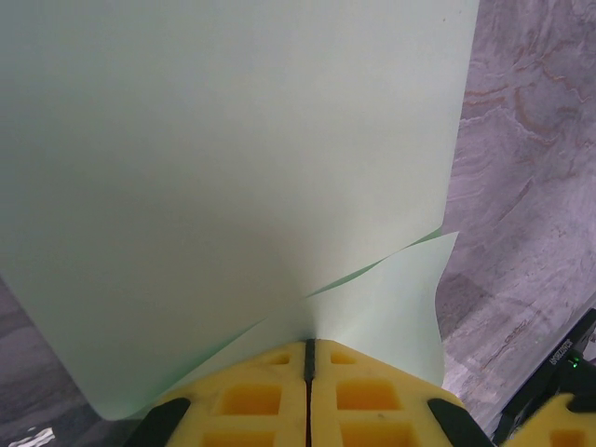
Along the viewing direction, how far away is the point at x=310, y=128, in cm?
6.8 cm
what depth is the point at x=503, y=150 at
Measure in cm.
12.1 cm
Give me the range from the camera to the point at x=6, y=250. Measure in cm.
4.6 cm
the depth at the point at x=218, y=331, in cm?
7.3 cm
Camera distance of the point at x=259, y=345, in cm?
8.1 cm
Could you estimate how far the point at x=125, y=334 is from the camera, in cm?
6.1 cm
Estimate depth: the point at x=489, y=374. Measure in cm.
22.8 cm
Any idea how far the point at x=6, y=250 is from the point at x=503, y=150, in cm?
13.2 cm
